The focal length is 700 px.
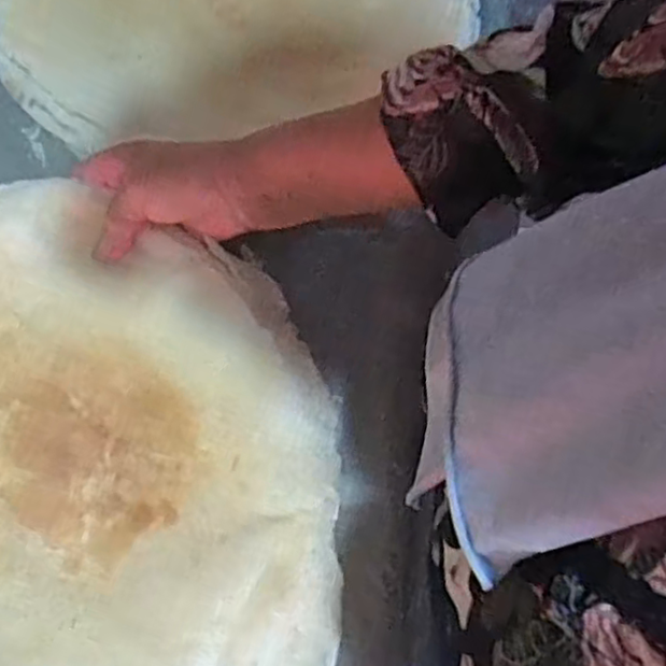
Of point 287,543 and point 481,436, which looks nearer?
point 481,436

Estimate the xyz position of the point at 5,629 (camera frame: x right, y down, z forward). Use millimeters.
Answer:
(-186, 169, 376)

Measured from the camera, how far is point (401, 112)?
1.244 ft

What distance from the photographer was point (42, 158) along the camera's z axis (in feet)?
1.663

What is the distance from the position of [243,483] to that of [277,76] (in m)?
0.304

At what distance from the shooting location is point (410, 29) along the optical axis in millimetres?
535

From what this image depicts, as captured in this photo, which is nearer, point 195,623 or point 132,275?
point 195,623

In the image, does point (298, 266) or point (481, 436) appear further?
point (298, 266)

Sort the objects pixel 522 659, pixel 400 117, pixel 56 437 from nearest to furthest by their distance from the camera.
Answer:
pixel 522 659 < pixel 400 117 < pixel 56 437

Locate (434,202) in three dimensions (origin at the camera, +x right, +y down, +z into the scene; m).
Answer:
(0.055, -0.073, 0.401)

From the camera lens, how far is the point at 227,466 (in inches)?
16.86

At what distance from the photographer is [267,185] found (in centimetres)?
40.7

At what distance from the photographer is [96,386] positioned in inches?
16.70

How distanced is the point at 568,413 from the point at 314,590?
0.233m

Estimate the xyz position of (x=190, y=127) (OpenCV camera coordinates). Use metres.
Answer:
(-0.106, -0.151, 0.502)

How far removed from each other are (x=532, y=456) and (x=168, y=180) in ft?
0.846

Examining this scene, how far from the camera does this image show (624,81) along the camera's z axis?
319mm

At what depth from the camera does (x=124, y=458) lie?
1.375 ft

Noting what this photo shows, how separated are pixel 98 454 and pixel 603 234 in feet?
1.002

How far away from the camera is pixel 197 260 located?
43.0 cm

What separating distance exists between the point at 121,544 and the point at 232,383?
0.387ft

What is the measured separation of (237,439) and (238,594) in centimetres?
9.2

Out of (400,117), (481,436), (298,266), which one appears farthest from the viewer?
(298,266)
